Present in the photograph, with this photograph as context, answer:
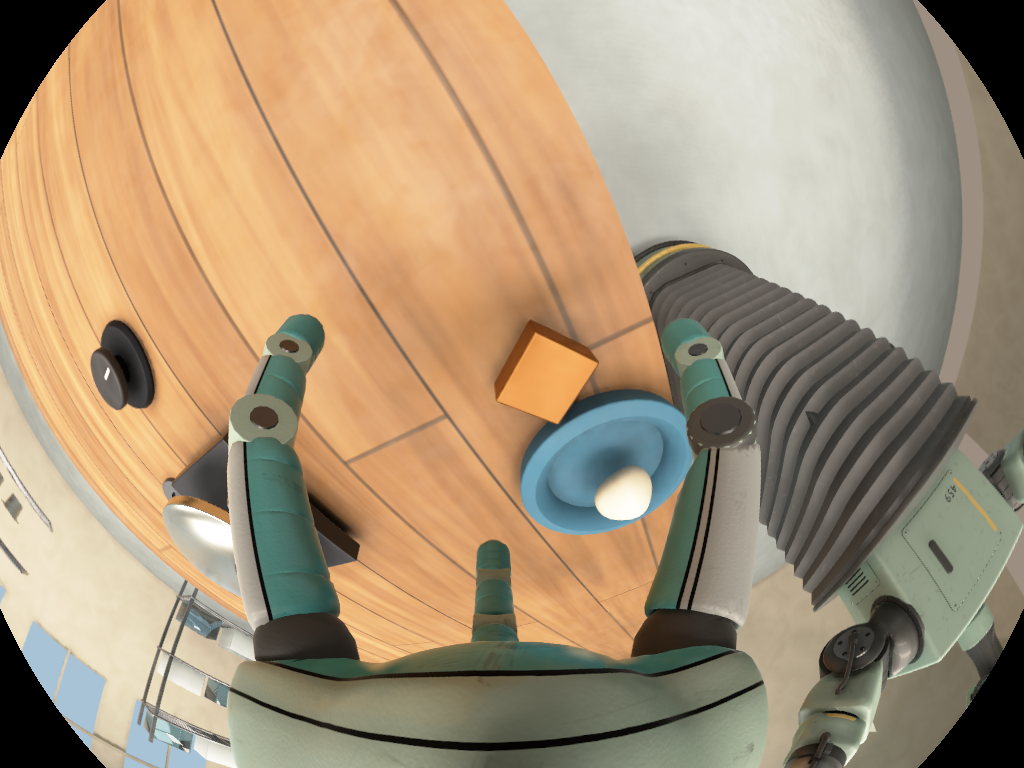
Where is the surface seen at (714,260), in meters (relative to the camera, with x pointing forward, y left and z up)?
(0.754, -0.546, 0.333)

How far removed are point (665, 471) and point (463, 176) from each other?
0.295 m

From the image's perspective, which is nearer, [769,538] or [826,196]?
[826,196]

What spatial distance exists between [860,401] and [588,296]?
43.2 cm

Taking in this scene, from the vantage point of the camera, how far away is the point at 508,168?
172 millimetres

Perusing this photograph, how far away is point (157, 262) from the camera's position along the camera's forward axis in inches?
6.06

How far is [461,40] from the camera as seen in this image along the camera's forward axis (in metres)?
0.125

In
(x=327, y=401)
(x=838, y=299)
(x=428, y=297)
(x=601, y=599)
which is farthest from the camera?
(x=838, y=299)

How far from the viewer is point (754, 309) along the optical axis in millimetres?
541

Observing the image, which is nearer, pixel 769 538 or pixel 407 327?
pixel 407 327

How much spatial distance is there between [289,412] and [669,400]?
0.274m

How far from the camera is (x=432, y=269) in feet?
0.651

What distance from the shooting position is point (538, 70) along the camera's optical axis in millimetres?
140

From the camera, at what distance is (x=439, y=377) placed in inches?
9.29

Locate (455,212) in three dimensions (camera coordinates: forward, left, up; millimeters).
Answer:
(183, 34, 103)

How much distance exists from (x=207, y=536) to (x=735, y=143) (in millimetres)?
1541

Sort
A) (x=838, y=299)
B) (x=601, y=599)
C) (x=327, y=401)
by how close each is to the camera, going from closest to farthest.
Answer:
(x=327, y=401) < (x=601, y=599) < (x=838, y=299)

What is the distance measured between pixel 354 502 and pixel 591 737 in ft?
1.091

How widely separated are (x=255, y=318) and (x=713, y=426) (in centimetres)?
27.5

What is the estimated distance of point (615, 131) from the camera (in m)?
0.777

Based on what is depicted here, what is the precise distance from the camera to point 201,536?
17.7 centimetres

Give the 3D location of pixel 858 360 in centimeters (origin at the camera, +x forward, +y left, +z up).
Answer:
(31.1, -51.8, 3.5)
